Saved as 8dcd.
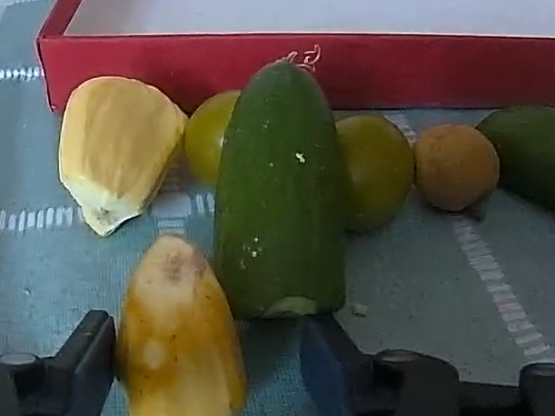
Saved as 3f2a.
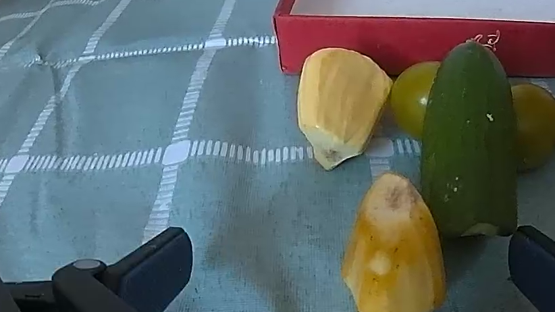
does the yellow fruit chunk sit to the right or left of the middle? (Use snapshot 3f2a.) right
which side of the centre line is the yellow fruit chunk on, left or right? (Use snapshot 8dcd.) left
